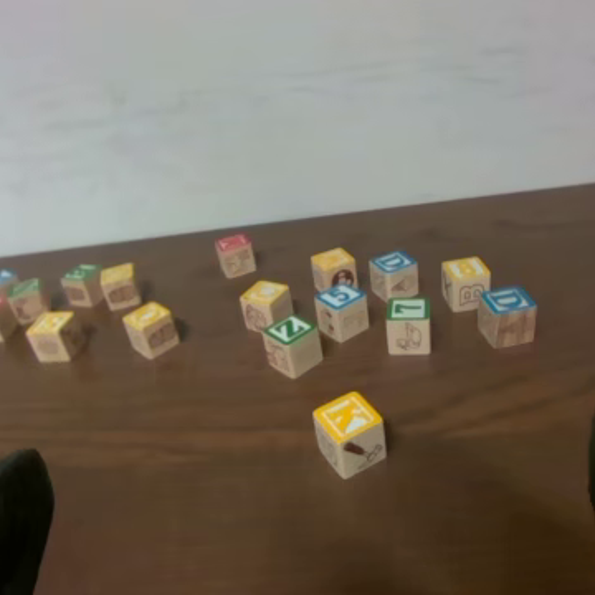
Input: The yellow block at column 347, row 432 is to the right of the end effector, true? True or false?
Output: True
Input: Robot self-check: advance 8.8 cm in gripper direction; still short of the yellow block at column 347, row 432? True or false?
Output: True
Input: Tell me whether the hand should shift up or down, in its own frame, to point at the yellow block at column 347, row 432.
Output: Down
